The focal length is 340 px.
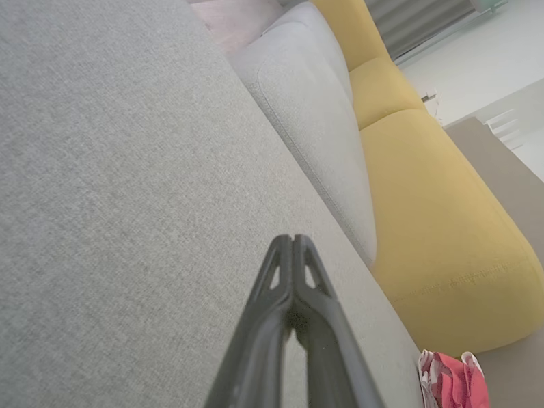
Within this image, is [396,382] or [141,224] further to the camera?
[396,382]

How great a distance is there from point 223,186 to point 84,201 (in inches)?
4.55

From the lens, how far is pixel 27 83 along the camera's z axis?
0.173 metres

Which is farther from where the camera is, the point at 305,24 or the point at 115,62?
the point at 305,24

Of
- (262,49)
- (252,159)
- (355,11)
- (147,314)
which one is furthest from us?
(355,11)

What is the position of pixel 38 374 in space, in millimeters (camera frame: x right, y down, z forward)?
(-91, 67, 129)

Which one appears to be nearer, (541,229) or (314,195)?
(314,195)

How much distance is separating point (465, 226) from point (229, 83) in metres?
0.714

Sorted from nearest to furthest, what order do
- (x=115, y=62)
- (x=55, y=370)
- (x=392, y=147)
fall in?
(x=55, y=370) < (x=115, y=62) < (x=392, y=147)

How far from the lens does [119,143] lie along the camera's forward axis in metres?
0.204

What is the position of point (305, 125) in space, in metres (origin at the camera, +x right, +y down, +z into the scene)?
(0.068, -0.160, 0.687)

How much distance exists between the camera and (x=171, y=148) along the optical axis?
24.0cm

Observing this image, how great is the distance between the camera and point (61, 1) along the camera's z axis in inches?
8.67

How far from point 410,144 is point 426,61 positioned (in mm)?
2032

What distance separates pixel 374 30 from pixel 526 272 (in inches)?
98.88

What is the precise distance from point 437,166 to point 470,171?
10.1 centimetres

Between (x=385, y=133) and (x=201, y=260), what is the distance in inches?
56.57

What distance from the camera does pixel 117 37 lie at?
0.818 ft

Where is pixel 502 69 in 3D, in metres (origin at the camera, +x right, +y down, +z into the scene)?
(1.426, -0.836, 1.988)

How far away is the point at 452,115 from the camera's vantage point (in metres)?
1.914

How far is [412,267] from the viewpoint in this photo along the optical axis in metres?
0.811

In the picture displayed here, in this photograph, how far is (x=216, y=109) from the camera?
32.6cm

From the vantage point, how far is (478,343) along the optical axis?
80.6 centimetres
